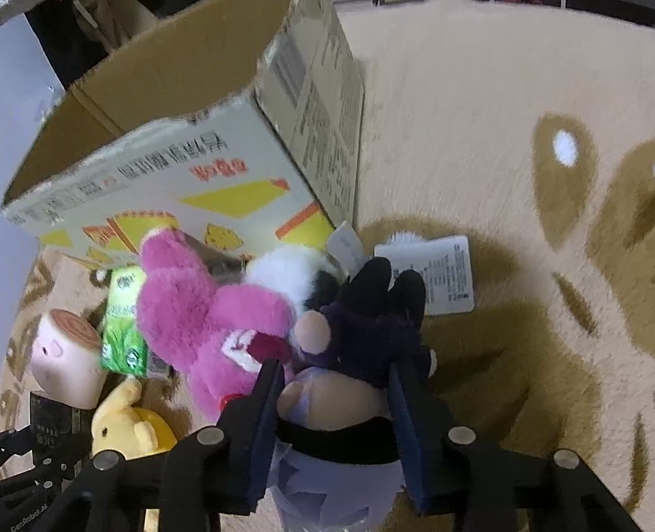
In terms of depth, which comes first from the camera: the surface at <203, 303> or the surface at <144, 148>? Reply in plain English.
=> The surface at <144, 148> is closest.
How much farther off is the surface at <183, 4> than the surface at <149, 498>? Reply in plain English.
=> 76.8cm more distance.
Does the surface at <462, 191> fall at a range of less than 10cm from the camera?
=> nope
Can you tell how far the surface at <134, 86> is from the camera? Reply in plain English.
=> 24.5cm from the camera.
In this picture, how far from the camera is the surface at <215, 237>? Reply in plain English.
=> The camera is 18.7cm from the surface at <215, 237>.
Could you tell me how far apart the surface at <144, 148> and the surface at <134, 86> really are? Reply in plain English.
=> My estimate is 19.5cm.
